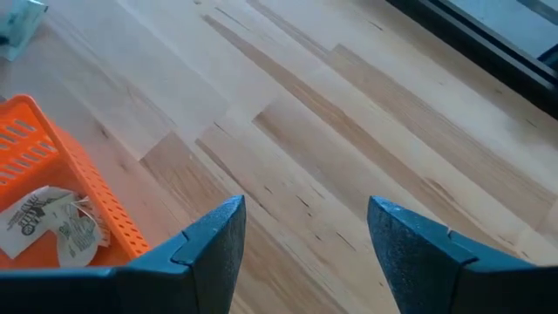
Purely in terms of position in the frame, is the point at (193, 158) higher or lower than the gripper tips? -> Higher
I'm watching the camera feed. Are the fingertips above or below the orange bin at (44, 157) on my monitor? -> Below
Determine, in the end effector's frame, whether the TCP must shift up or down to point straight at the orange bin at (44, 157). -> Down
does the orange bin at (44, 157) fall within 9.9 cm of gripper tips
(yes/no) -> No
